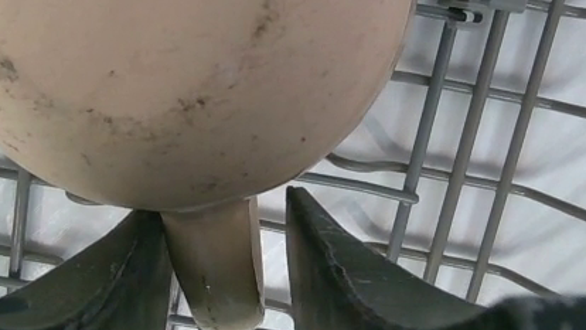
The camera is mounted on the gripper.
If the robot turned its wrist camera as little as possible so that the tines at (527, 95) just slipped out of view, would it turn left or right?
left

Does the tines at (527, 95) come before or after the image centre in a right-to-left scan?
before

